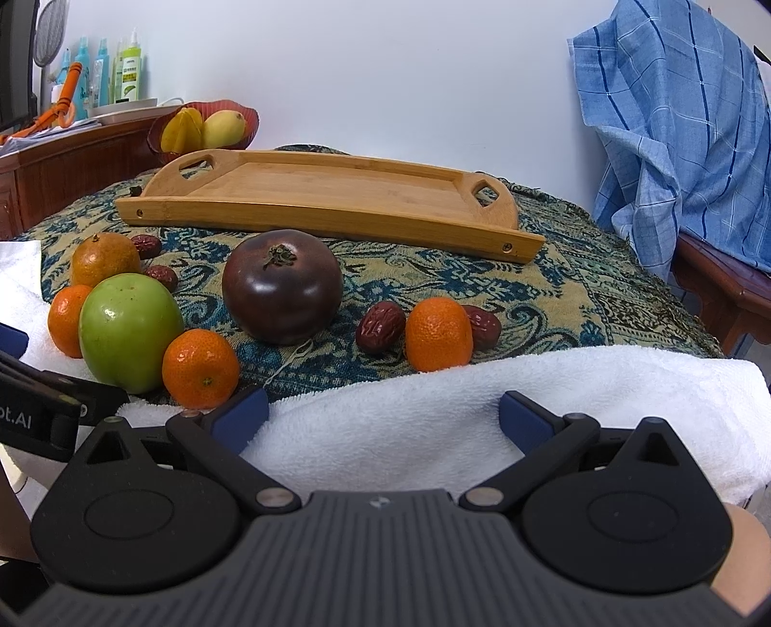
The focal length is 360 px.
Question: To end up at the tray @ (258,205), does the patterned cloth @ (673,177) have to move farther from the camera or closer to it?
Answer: closer

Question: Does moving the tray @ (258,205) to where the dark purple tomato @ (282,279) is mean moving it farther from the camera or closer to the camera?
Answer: closer

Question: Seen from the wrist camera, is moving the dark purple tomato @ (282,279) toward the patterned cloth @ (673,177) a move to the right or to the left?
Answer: right

